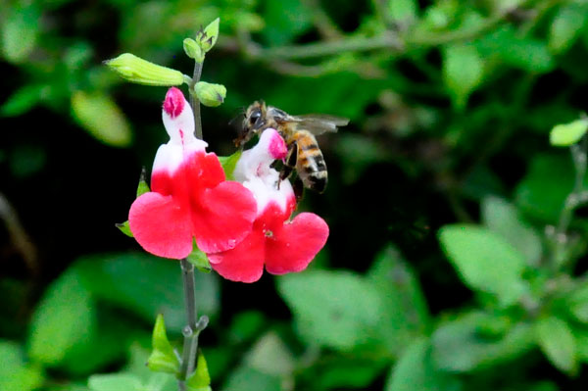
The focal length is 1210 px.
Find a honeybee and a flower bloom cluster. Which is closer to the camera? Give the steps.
Honeybee: at (294, 141), depth ≈ 17.1 cm
Flower bloom cluster: at (222, 205), depth ≈ 14.8 cm
Compare the depths: 14.8 < 17.1
Answer: flower bloom cluster
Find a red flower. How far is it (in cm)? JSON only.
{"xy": [189, 195], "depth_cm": 15.0}
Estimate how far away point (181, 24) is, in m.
0.24
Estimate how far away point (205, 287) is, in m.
0.26
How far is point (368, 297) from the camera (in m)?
0.25
